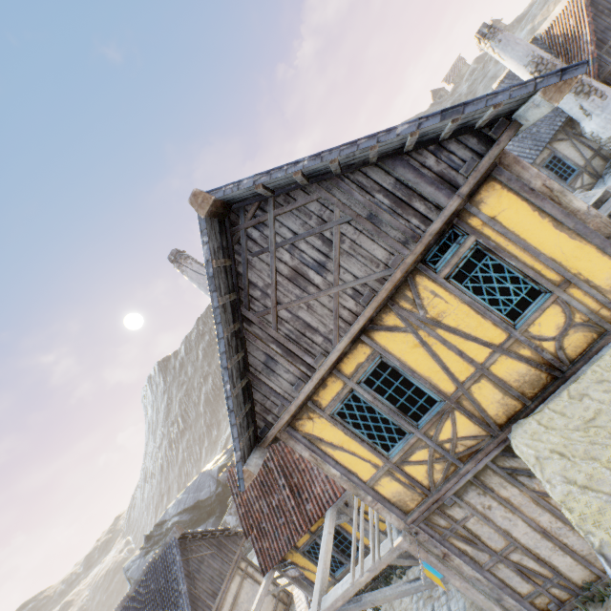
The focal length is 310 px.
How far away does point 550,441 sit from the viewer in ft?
13.2

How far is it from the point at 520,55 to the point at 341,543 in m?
19.0

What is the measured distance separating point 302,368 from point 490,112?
14.0 ft

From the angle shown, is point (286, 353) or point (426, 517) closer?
point (286, 353)

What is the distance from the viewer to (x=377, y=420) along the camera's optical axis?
17.5 feet

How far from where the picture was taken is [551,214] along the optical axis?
13.9ft

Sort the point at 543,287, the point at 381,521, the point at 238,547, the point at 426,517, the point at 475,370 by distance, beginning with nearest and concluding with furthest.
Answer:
the point at 543,287
the point at 475,370
the point at 426,517
the point at 381,521
the point at 238,547

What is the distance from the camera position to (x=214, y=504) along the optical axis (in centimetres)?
2822

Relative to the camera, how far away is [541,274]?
4414mm

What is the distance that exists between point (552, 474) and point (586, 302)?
243 cm

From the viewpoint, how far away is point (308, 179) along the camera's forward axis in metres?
4.47

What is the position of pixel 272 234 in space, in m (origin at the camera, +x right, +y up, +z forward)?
(-0.52, 1.11, 4.78)

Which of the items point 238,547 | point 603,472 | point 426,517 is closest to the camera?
point 603,472

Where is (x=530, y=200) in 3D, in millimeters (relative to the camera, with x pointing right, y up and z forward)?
(3125, 1453, 4246)

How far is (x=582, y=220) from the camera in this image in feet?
13.8

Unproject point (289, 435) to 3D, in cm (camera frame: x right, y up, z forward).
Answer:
(-30, -246, 576)

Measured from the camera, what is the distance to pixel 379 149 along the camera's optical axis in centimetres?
394

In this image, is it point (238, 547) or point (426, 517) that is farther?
point (238, 547)

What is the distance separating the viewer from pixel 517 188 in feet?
13.9

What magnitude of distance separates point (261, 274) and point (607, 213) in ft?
24.9

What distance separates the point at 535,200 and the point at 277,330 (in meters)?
4.19

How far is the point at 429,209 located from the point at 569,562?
6.38 m

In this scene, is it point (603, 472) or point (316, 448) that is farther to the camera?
point (316, 448)
